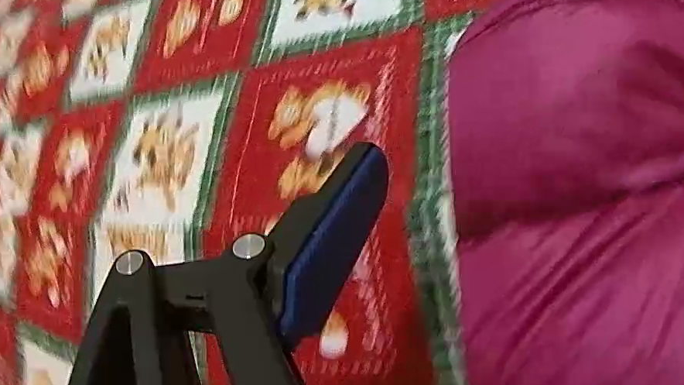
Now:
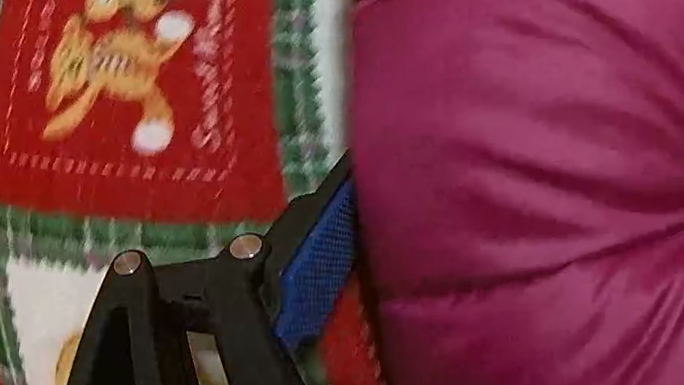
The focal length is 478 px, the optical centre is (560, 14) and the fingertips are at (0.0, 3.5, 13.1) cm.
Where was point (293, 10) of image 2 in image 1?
[425, 231]
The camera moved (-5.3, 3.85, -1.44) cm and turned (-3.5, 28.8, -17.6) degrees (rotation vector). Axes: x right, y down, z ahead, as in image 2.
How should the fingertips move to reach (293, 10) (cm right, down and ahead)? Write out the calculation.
Match in image 1: (425, 231)
Lens distortion: significant, but it mostly cancels in the depth
With the camera's turn undone = (425, 231) rotated by (3.5, -28.8, 17.6) degrees = (12, 159)
Disparity in x = 12 - 293 = -281 px
Pixels from centre = 12 - 560 = -548 px
Depth = (focal length × move right - pixels from centre × move ahead) / disparity = (478 × (-5.3) - (-548) × (-1.44)) / (-281) = (-2533.4 - 789.12) / (-281) = -3322.52 / (-281) = 11.8 cm
Right of the camera ≈ -7.4 cm
Down from the camera ≈ -0.1 cm
Offset = (right, down, depth) - fingertips = (-7.4, -0.1, 11.8) - (0.0, 3.5, 13.1) = (-7.4, -3.6, -1.3) cm
Is that point where the fingertips would close? no
